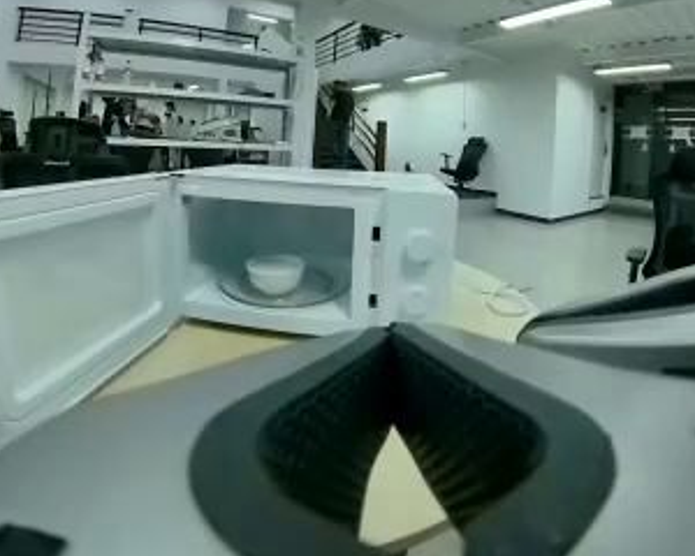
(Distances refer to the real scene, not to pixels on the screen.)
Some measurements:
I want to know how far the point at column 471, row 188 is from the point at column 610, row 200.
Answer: 2.43 metres.
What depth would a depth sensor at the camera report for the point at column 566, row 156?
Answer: 4.23 metres.
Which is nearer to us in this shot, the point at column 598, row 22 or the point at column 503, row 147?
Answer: The point at column 598, row 22.
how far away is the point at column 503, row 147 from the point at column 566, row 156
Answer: 0.95 metres.
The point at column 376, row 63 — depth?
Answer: 4.84 metres.
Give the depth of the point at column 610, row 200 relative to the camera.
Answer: 4.84 metres.
